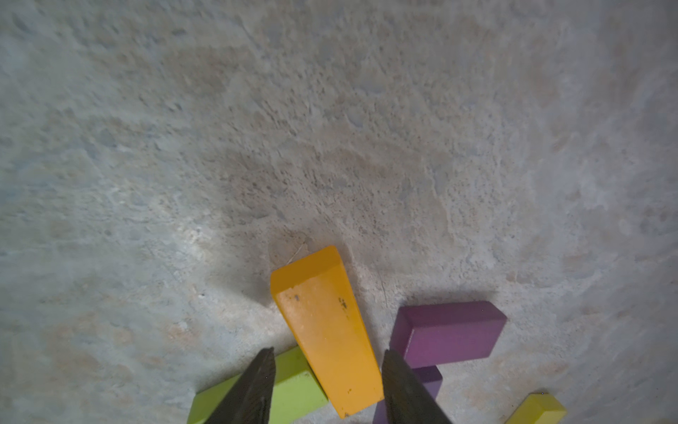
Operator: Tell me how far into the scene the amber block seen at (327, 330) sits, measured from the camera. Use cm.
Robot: Around 9.5 cm.
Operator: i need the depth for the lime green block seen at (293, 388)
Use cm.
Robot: It's 10.8 cm away.
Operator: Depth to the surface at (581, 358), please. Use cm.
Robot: 19.2 cm from the camera.
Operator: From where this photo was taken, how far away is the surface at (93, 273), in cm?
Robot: Close to 8.3 cm.
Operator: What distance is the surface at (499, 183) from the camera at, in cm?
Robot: Close to 10.7 cm.
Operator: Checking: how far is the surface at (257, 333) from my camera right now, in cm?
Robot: Somewhere near 11.0 cm.
